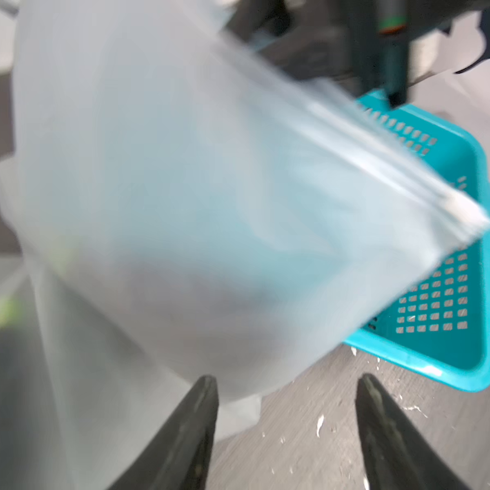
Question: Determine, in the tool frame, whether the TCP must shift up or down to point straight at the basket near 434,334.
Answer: down

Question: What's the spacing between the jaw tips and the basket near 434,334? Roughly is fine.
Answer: 0.21 m

